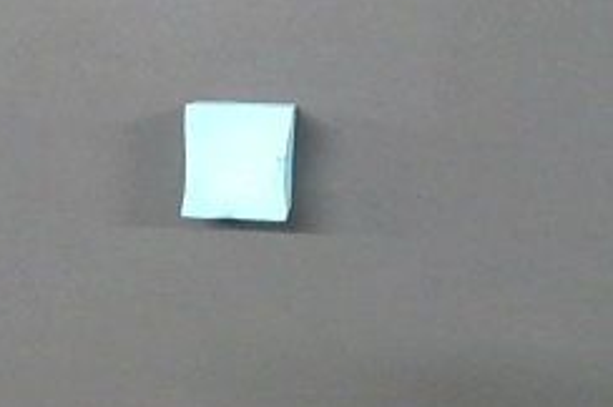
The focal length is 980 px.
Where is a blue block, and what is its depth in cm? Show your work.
Location: (234, 141)
Endpoints: (235, 220), (240, 105)
Size in pixels = sqrt((240 - 235)**2 + (220 - 105)**2) = 115 px
Actual size ~ 6.6 cm
Distance from the camera = focal length * actual size / size in pixels = 980 * 6.6 / 115 = 56.2 cm
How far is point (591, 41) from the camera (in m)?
0.551
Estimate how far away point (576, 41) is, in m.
0.552
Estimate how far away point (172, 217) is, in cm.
59.6
